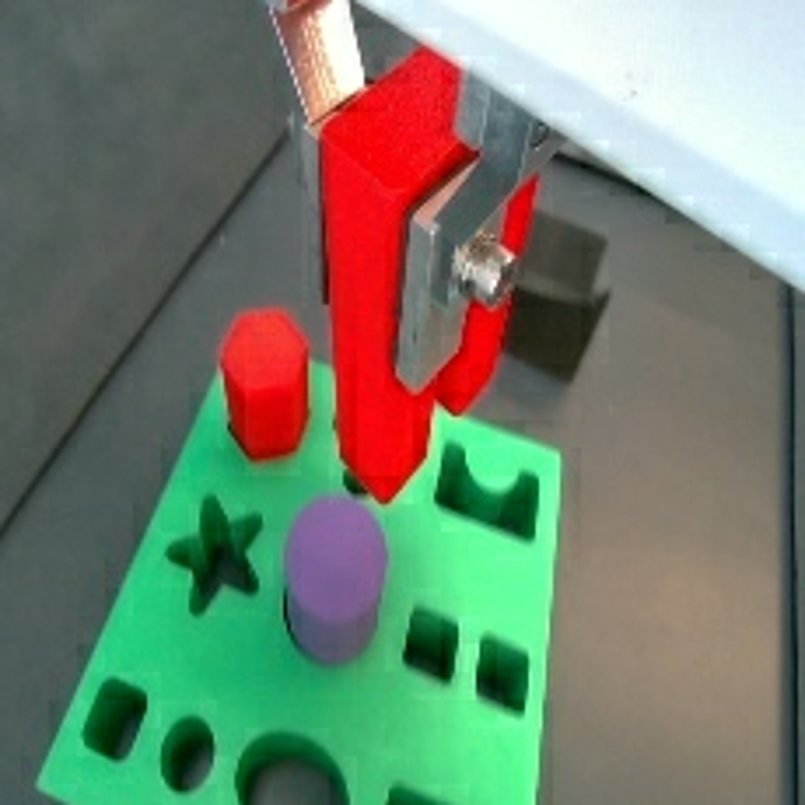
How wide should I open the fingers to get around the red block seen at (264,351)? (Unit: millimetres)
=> 45 mm
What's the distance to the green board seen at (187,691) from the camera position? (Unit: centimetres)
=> 28.0 cm
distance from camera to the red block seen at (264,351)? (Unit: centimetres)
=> 31.3 cm
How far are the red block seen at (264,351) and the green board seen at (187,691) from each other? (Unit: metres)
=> 0.142 m
